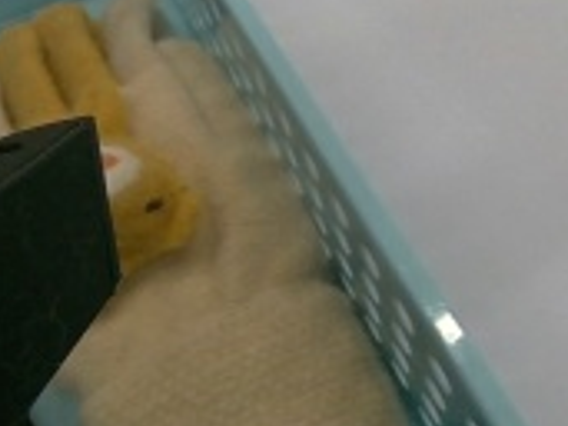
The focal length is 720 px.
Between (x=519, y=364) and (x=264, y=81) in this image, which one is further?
(x=519, y=364)

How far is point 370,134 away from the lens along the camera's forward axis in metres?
0.259

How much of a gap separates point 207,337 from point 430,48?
0.490 ft

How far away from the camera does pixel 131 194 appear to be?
18.7 centimetres

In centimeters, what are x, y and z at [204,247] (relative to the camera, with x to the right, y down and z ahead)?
(-2.0, 0.9, 19.8)

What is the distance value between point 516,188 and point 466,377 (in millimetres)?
124

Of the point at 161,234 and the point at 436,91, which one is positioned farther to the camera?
the point at 436,91

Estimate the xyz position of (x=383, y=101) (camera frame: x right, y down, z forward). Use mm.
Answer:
(38, -42, 266)

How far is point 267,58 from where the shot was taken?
17.8 centimetres

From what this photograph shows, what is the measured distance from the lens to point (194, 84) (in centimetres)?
23.1

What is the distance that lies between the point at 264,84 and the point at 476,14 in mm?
130

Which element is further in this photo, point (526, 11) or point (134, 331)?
point (526, 11)

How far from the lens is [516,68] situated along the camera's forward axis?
0.264m

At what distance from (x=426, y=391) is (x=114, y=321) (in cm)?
8.1

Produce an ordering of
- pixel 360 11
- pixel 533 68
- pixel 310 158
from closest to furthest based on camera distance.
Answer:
pixel 310 158 < pixel 533 68 < pixel 360 11

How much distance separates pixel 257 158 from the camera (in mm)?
211

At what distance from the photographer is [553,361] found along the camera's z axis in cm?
21.4

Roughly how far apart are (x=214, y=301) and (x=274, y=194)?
1.32 inches

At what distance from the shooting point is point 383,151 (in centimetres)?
25.6

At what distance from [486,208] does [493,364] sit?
5.4cm

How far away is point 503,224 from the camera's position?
0.237 meters

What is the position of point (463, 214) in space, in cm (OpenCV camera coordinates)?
(6.1, 0.1, 24.0)

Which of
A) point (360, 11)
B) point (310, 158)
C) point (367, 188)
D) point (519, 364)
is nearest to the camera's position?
point (367, 188)
